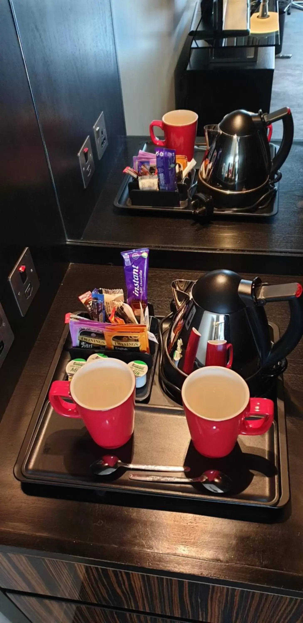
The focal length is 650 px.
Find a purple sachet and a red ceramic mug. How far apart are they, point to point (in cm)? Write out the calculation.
Purple sachet: at (136, 277), depth ≈ 97.8 cm
Red ceramic mug: at (222, 410), depth ≈ 82.4 cm
Difference in the image plane ≈ 21.1 cm
Depth difference = 97.8 - 82.4 = 15.4 cm
Straight-line distance = √(difference in the image plane² + depth difference²) = √(21.1² + 15.4²) = 26.1 cm
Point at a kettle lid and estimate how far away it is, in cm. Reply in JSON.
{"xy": [218, 292], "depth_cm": 85.4}
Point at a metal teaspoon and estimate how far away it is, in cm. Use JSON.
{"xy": [204, 478], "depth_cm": 83.9}
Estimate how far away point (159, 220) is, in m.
1.29
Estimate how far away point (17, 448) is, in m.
0.92
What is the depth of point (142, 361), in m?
0.96
